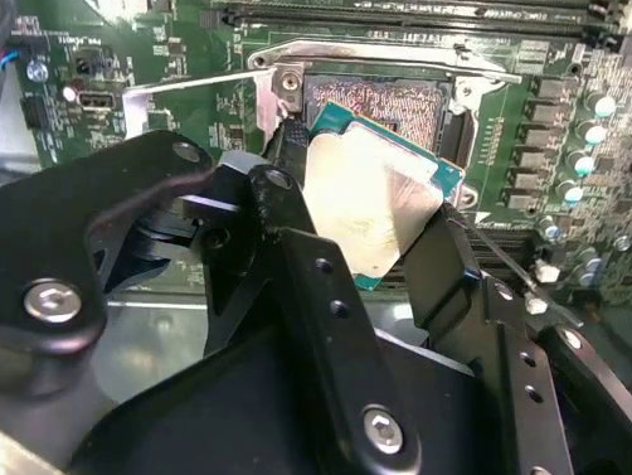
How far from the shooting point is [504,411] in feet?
0.256

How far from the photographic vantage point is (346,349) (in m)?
0.071

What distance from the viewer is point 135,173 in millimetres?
90

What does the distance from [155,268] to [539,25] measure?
16.8cm

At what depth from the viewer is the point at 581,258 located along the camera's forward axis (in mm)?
245

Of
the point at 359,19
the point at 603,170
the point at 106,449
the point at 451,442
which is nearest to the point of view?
the point at 106,449

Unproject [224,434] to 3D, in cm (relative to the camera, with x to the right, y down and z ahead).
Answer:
(-1.1, 2.3, 6.1)

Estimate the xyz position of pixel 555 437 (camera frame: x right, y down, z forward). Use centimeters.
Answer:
(3.7, 3.1, 7.7)

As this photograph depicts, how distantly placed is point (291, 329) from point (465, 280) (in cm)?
6.1

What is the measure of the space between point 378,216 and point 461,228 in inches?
0.94

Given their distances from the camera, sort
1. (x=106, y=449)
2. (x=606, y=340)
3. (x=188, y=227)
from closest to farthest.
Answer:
(x=106, y=449), (x=188, y=227), (x=606, y=340)

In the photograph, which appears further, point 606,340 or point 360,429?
point 606,340

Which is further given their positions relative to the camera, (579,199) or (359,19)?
(579,199)

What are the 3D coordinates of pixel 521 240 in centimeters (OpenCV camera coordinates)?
(9.9, 0.1, 23.7)

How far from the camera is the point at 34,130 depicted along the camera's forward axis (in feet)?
0.695

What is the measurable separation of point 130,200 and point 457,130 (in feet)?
0.519

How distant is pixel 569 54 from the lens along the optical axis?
0.191m

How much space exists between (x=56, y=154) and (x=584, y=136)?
225 millimetres

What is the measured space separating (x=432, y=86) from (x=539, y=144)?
0.184 ft

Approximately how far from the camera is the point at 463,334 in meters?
0.110

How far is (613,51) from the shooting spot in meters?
0.173

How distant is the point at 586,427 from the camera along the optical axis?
99 mm
